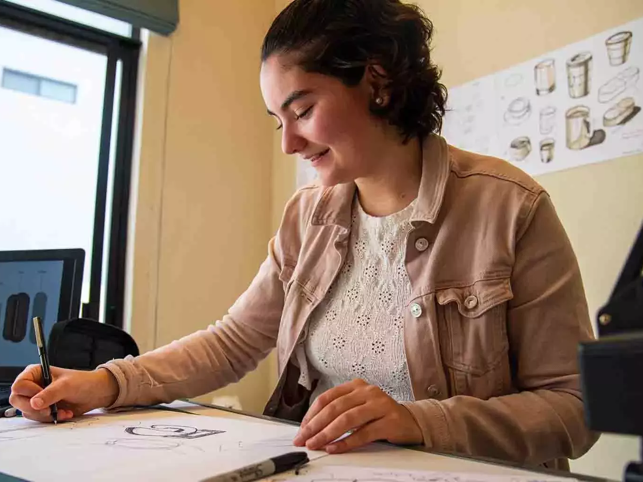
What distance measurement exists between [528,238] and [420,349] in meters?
0.21

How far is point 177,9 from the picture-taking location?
1979 mm

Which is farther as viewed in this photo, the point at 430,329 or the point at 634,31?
the point at 634,31

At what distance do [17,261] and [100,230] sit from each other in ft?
2.02

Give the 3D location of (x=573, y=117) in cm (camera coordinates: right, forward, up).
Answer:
(56, 134, 28)

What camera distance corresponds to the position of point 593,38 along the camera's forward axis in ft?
4.35

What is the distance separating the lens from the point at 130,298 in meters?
1.84

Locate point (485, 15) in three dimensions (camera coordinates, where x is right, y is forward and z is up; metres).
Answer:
(0.43, 1.57, 0.60)

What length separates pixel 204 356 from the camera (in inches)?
37.9

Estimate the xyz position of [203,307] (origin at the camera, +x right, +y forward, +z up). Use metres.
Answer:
(-0.41, 1.99, -0.23)

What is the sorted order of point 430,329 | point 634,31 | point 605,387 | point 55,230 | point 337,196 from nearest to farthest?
point 605,387 < point 430,329 < point 337,196 < point 634,31 < point 55,230

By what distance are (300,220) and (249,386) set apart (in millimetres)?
1176

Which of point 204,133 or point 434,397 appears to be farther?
point 204,133

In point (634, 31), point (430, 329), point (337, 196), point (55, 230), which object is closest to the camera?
point (430, 329)

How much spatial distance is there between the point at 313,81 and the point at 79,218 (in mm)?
1330

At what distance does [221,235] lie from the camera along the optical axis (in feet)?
6.81

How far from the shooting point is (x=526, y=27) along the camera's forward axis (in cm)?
146

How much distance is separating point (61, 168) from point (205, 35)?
2.31 ft

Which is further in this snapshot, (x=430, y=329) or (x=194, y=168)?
(x=194, y=168)

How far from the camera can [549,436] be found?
0.69 metres

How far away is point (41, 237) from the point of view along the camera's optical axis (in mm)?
1841

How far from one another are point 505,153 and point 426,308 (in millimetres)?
761

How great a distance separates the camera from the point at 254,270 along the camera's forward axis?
2.16m
